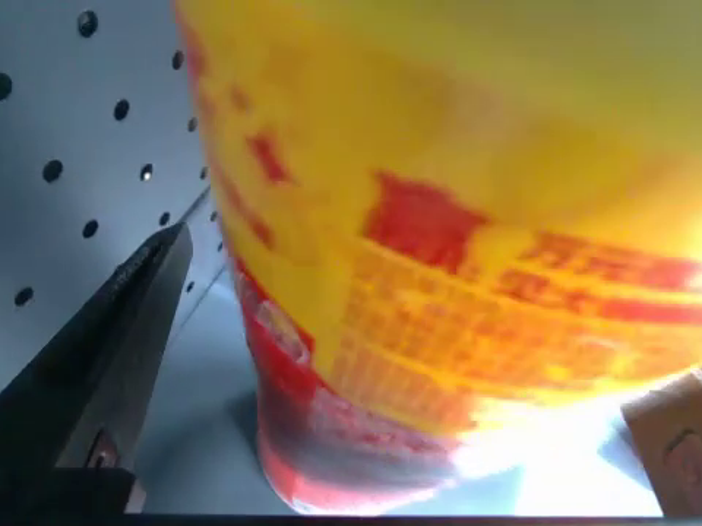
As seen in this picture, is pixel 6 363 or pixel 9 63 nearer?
pixel 9 63

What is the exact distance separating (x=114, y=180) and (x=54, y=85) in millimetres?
33

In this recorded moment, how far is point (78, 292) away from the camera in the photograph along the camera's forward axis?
0.448ft

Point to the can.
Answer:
(486, 263)

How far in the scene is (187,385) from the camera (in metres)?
0.20

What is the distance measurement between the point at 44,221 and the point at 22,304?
0.02 metres

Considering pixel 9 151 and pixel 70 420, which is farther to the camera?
pixel 9 151

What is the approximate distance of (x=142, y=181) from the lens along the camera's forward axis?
0.14 meters

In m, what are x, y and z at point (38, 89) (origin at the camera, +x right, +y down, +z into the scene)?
(-0.065, -0.036, 0.098)

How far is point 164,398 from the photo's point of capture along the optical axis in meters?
0.19

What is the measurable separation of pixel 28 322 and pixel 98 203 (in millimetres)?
36

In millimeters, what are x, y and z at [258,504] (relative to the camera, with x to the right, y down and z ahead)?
(-35, 91, 179)

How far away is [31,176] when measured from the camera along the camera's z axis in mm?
106

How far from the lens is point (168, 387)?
7.60 inches

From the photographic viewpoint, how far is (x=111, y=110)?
118 millimetres

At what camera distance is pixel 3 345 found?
0.12m

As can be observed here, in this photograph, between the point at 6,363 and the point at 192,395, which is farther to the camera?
the point at 192,395
